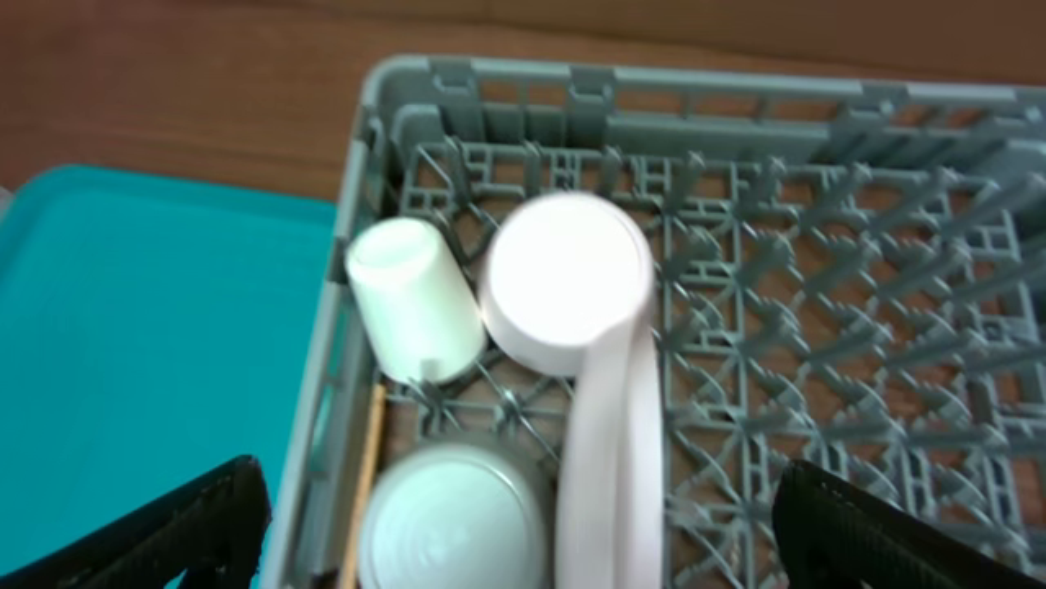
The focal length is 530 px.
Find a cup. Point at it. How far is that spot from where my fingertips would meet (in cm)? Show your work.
Where the fingertips would meet: pixel (517, 487), depth ≈ 9.5 cm
Cup: pixel (419, 311), depth ≈ 30.3 cm
Forward = object depth - fingertip depth = 30.3 - 9.5 = 20.8 cm
Right of the fingertips ≈ -5.6 cm
Down from the fingertips ≈ -2.4 cm
Distance = √(forward² + right² + down²) = √(20.8² + (-5.6)² + (-2.4)²) = 21.7 cm
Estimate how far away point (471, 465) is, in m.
0.278
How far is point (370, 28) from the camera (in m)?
0.501
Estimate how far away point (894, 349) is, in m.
0.377
